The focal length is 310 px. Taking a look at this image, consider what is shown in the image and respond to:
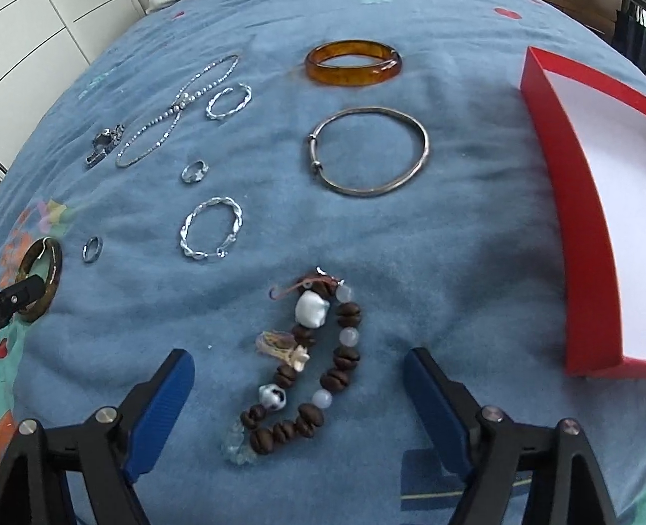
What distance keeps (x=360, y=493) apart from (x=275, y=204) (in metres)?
0.137

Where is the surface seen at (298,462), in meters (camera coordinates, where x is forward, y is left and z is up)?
(0.096, 0.008, -0.074)

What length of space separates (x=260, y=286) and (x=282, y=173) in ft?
0.217

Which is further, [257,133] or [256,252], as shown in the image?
[257,133]

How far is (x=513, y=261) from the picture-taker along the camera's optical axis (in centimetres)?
11.5

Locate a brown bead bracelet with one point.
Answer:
(308, 371)

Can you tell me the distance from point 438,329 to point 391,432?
43 millimetres

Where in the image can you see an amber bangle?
(353,64)

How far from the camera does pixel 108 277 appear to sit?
15.7 cm

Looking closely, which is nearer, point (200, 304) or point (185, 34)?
point (200, 304)

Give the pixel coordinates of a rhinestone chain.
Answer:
(176, 112)

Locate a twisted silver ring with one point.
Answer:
(211,233)

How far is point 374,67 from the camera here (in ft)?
0.590

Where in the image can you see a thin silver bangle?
(368, 156)

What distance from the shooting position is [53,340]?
5.58 inches

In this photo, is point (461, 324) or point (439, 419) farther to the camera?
point (461, 324)

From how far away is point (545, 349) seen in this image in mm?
98

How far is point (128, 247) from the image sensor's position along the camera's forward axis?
0.165 metres

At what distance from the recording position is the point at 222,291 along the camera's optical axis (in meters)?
0.137

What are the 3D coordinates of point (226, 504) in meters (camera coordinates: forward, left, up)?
(0.089, 0.036, -0.096)

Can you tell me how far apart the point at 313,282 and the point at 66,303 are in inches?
6.90

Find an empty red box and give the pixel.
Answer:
(553, 141)

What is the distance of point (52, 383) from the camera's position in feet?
0.413
